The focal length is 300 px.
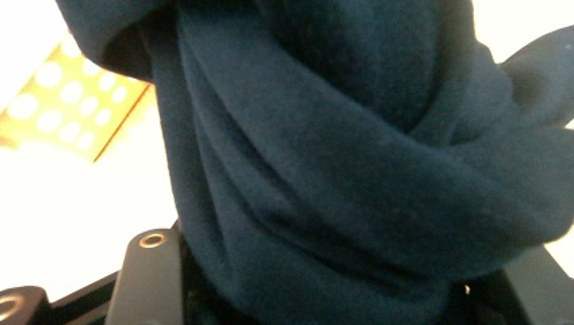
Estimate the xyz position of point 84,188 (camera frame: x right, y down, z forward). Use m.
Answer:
(-0.119, 0.016, 0.172)

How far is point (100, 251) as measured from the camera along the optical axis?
166 millimetres

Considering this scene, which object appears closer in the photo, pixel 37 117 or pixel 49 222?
pixel 37 117

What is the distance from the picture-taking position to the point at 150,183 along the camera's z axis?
0.581ft

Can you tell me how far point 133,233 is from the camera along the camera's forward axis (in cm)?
17.0

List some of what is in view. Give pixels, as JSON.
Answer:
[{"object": "cloth", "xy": [351, 163]}]

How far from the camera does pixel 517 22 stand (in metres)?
0.239

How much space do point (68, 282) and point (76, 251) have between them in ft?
0.054

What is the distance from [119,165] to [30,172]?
0.049m

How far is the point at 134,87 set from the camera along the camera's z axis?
170 millimetres

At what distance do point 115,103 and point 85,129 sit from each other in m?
0.022

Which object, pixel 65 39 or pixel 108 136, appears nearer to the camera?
pixel 65 39

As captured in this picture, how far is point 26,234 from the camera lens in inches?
6.41

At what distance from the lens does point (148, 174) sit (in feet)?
0.584

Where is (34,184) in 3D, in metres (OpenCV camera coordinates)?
(-0.146, 0.013, 0.169)

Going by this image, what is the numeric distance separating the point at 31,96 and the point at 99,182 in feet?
0.244

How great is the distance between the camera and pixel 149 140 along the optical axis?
7.17 inches

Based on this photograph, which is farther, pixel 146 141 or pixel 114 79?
pixel 146 141
